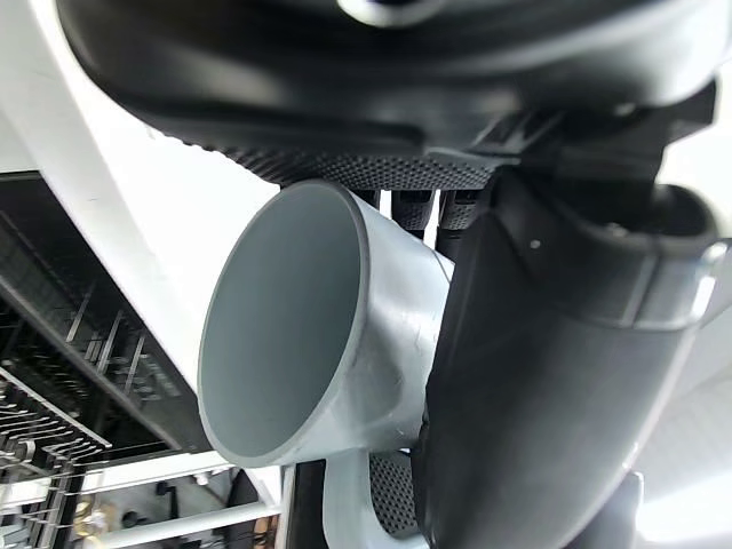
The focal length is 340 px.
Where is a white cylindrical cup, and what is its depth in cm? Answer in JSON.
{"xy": [347, 365], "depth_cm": 7.2}
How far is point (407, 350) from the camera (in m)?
0.084
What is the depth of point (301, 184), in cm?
9.2
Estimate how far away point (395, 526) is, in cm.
8.4
